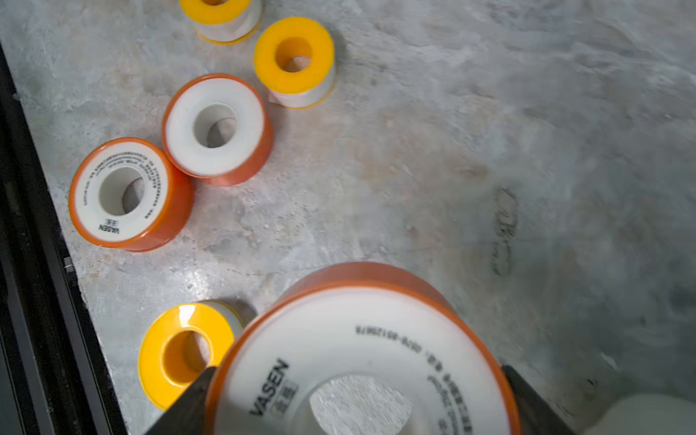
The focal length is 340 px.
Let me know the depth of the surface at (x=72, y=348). 0.245 m
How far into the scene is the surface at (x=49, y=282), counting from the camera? 0.252 m
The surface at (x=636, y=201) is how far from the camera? 0.236 m
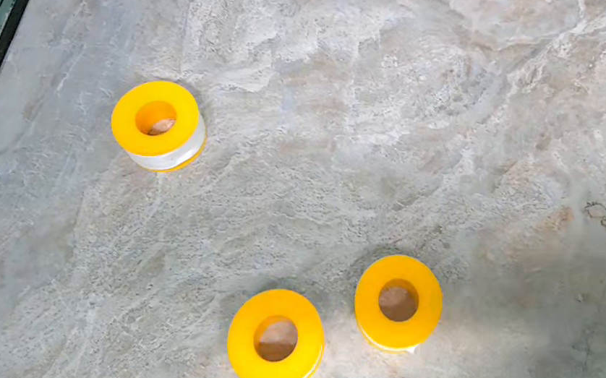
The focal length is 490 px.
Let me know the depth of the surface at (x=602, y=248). 0.332 m
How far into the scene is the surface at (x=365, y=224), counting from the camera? 0.369 m
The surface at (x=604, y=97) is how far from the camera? 0.383 m
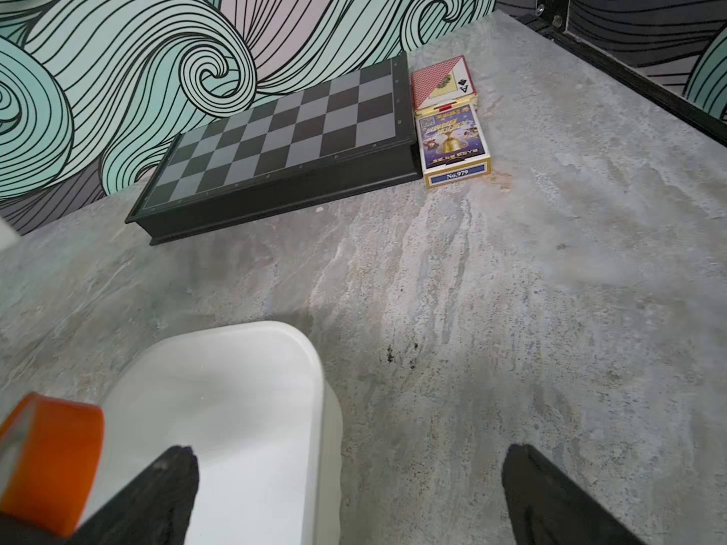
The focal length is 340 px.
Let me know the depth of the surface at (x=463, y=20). 0.509 m
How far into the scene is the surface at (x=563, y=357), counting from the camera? 0.214 m
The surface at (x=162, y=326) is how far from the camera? 0.332 m
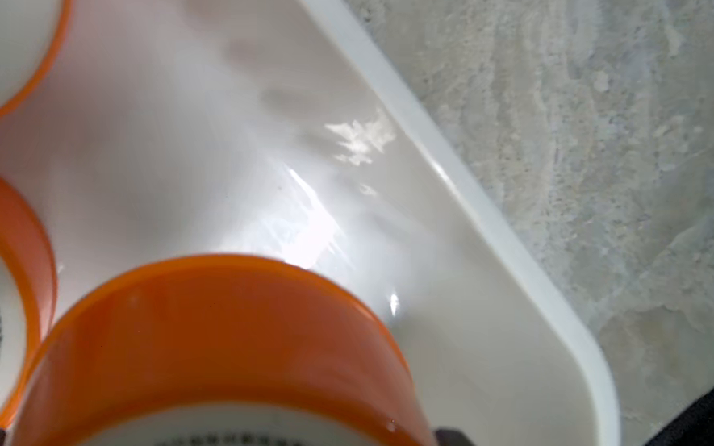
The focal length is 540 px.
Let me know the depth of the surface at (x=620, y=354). 0.241 m
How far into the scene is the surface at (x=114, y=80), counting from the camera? 0.132 m
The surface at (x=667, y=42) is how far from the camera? 0.206 m
